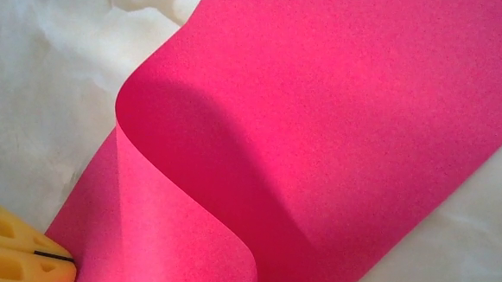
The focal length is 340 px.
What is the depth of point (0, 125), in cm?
14.9
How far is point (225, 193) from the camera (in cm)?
10.9
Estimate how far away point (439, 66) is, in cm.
8.6
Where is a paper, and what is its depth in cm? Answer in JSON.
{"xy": [323, 118], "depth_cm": 9.7}
